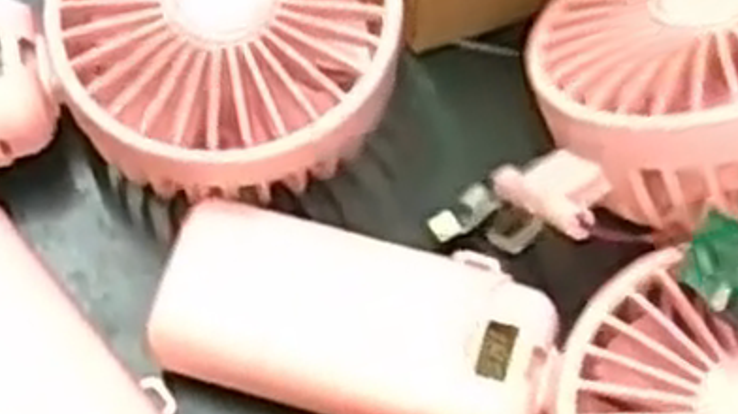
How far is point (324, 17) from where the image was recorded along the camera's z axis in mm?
353

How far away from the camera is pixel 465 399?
327 millimetres

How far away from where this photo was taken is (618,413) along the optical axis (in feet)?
1.050

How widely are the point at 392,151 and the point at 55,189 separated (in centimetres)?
9.4

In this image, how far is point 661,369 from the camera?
12.74 inches

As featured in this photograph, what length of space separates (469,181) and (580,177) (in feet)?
0.143

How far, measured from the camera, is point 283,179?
356mm

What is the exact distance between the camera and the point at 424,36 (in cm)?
39.5

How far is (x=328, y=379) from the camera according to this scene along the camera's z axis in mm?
331

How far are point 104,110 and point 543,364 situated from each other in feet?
0.404

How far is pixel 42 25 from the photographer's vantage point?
1.179ft

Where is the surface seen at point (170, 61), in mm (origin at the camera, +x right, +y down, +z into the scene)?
(-49, -36, 348)

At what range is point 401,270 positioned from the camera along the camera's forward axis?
34.1 centimetres

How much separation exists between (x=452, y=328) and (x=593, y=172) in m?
0.051

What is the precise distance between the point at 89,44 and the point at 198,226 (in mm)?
53

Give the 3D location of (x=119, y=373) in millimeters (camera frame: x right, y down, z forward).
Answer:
(-63, 42, 348)

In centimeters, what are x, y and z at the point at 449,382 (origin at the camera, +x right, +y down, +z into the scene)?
(1.9, 4.1, 32.8)
